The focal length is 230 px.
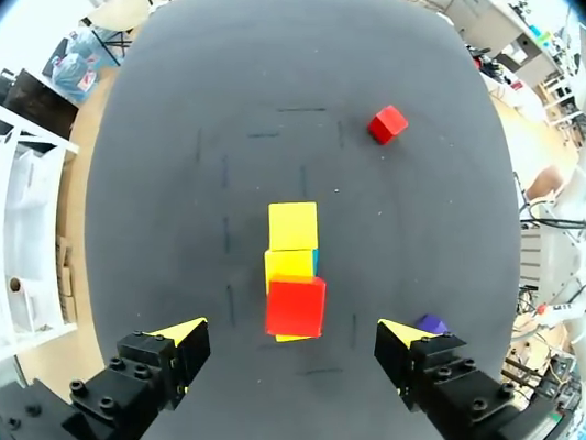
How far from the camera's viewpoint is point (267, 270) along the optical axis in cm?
14.5

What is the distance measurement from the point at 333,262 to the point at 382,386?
0.180 m

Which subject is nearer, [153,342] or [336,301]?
[153,342]

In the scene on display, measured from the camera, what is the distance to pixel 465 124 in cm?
26.6

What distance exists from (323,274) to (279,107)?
197 millimetres

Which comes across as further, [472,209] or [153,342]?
[472,209]

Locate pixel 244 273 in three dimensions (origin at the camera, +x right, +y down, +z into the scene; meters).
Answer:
(-0.050, 0.054, 0.230)

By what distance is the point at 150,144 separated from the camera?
24.0 cm

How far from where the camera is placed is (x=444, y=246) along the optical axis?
0.797 ft

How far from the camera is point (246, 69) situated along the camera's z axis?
257mm

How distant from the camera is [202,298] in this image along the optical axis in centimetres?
22.5

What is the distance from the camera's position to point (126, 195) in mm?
232

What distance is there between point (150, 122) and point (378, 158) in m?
0.291

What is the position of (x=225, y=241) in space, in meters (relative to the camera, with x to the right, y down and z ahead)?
(-0.070, 0.022, 0.233)

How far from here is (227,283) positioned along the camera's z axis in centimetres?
22.8

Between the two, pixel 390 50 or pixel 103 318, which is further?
pixel 390 50

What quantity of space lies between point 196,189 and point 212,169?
0.028m

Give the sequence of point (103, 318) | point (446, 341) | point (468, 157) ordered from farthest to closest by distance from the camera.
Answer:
point (468, 157) > point (103, 318) > point (446, 341)

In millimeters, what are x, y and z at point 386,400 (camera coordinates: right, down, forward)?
(126, 236, 218)

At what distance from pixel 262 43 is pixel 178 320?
0.383m

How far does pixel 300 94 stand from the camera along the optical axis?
0.255 meters

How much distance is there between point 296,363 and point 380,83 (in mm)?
371

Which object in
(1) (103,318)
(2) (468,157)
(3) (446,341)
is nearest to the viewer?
(3) (446,341)
